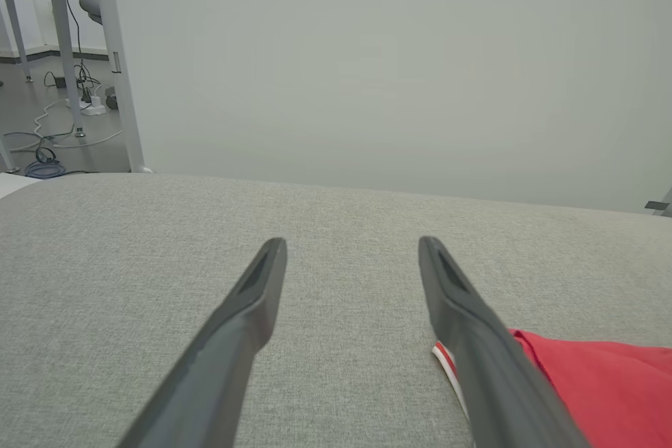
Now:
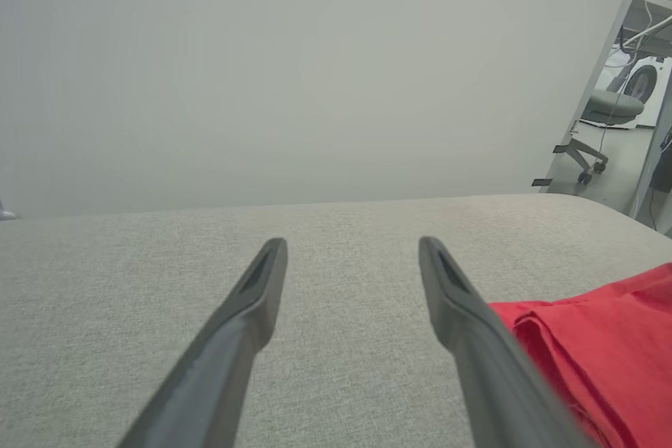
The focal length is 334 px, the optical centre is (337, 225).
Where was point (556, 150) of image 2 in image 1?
out of view
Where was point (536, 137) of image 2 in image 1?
[659, 156]
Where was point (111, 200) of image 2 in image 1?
[229, 168]
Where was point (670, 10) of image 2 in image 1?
out of view
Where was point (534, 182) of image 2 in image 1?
[648, 205]
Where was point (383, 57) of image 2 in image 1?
[506, 55]
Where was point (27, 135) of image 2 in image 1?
[171, 102]
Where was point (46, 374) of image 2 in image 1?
[216, 300]
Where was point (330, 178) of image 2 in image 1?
[429, 173]
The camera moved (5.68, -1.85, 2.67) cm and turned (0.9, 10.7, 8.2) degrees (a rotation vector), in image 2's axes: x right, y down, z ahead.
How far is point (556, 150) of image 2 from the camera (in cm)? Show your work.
Same point in image 1: out of view, so can't triangulate
Depth by eye ≈ 83.0 cm
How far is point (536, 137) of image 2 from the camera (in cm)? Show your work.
Same point in image 1: (659, 156)
Lens distortion: too large to triangulate
Depth by eye ≈ 79.2 cm
